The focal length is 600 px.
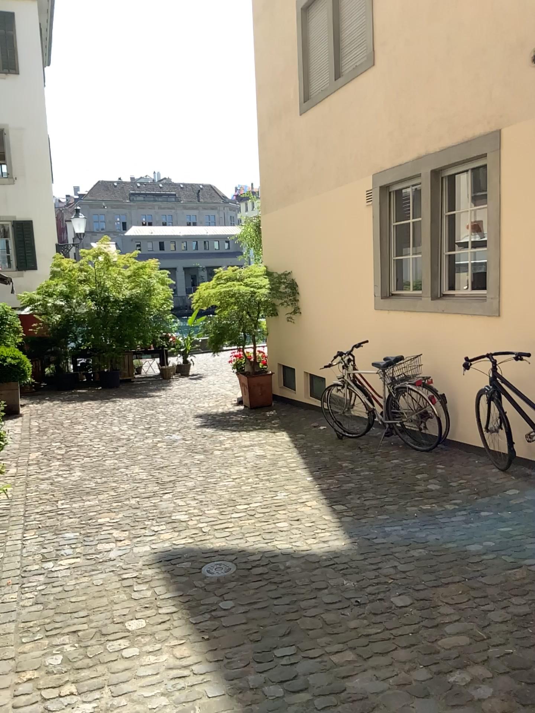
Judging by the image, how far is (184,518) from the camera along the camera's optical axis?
13.1 feet

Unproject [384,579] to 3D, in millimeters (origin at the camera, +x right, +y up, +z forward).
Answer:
(584, -1134, 3000)

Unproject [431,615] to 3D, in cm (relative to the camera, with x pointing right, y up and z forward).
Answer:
(72, -115, 262)

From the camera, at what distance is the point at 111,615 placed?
2.74 metres

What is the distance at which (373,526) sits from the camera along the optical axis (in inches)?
149

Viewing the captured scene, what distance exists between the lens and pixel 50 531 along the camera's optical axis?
3.87 m

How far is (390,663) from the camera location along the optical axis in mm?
2281

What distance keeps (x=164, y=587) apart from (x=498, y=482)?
285 centimetres

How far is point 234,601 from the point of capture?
2.81m

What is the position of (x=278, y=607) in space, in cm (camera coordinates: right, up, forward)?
(5, -117, 274)

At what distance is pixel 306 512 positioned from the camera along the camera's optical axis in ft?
13.4

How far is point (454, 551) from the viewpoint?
3.33 metres

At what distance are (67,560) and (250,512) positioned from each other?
1.23 m

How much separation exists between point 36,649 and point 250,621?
0.91 metres

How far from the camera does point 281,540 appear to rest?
11.7 ft
